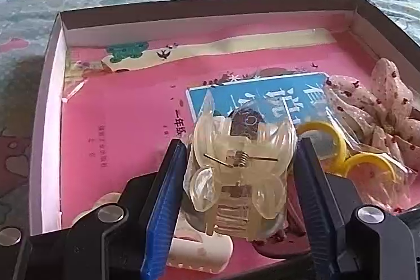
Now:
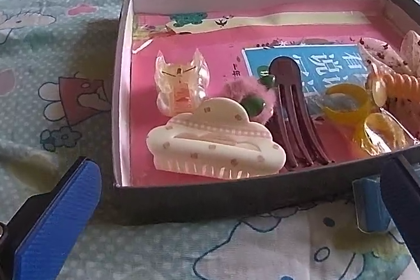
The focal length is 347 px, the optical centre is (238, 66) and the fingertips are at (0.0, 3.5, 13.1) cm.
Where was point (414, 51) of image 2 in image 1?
[387, 83]
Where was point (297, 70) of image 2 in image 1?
[250, 114]
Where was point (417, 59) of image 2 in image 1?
[391, 93]
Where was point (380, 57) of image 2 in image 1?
[348, 95]
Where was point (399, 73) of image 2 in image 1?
[371, 114]
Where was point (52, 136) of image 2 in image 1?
out of view
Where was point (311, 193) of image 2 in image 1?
[266, 277]
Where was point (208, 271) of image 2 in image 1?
out of view
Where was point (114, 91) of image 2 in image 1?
[34, 155]
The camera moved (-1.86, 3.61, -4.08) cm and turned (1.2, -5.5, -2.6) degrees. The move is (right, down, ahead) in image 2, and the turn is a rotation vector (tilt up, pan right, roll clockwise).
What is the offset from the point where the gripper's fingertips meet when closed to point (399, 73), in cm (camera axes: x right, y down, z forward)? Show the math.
In image 1: (371, 114)
Lens distortion: noticeable, but triangulation still works here
With the camera's turn undone = (371, 114) rotated by (-1.2, 5.5, 2.6) degrees = (409, 131)
Shift in y = 131 − 73 = 58 px
Pixels from centre = 131 − 66 = 65 px
Depth = (focal length × move down − pixels from centre × move ahead) ÷ shift = (347 × 3.61 − 65 × (-4.08)) ÷ 58 = (1252.67 − (-265.2)) ÷ 58 = 1517.87 ÷ 58 = 26.2 cm
Right of the camera ≈ 13.2 cm
Down from the camera ≈ 0.6 cm
Offset = (right, down, depth) − fingertips = (13.2, 0.6, 26.2) − (0.0, 3.5, 13.1) = (13.2, -2.9, 13.1) cm
Between the fingers? no
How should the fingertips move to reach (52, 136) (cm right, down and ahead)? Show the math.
In image 1: out of view, so can't triangulate
Depth ≈ 20.3 cm
Right of the camera ≈ -12.3 cm
Down from the camera ≈ 4.7 cm
Offset = (right, down, depth) − fingertips = (-12.3, 4.7, 20.3) − (0.0, 3.5, 13.1) = (-12.3, 1.2, 7.2) cm
Between the fingers? no
